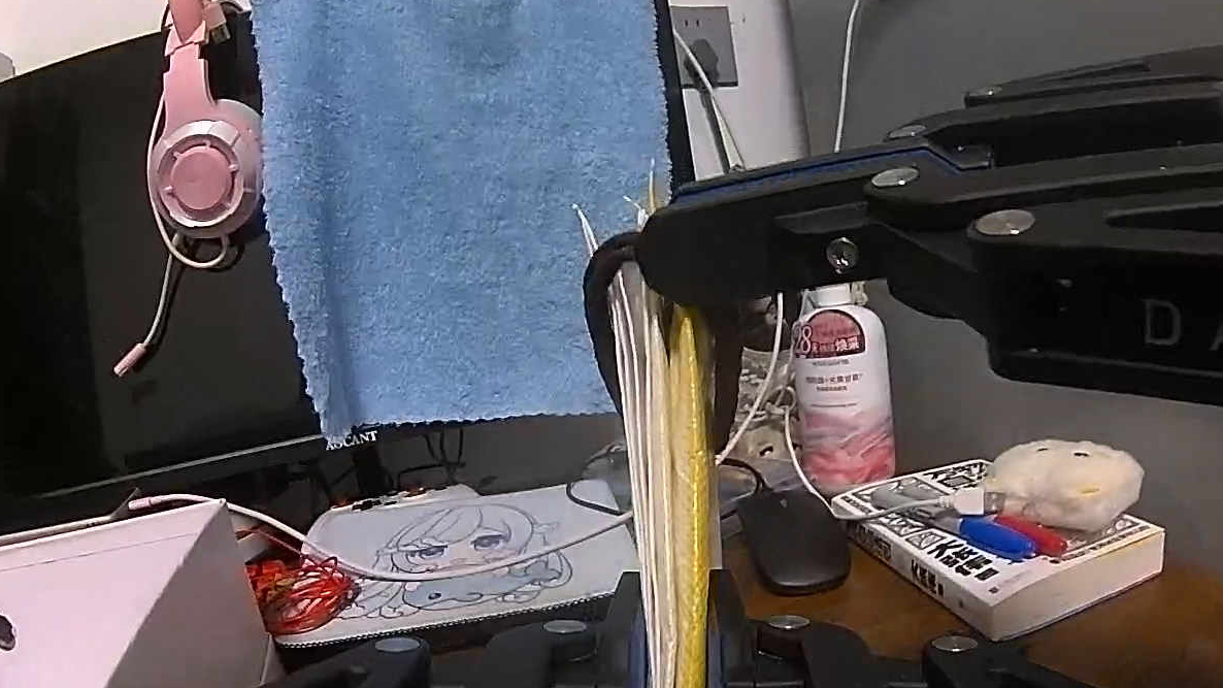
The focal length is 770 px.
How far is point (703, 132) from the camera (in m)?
0.745
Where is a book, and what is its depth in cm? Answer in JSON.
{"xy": [998, 595], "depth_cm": 34.0}
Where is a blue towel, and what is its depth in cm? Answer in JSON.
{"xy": [442, 117], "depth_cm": 51.8}
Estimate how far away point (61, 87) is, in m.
0.414
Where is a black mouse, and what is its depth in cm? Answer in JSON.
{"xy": [792, 535], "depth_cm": 45.5}
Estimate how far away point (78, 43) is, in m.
0.514
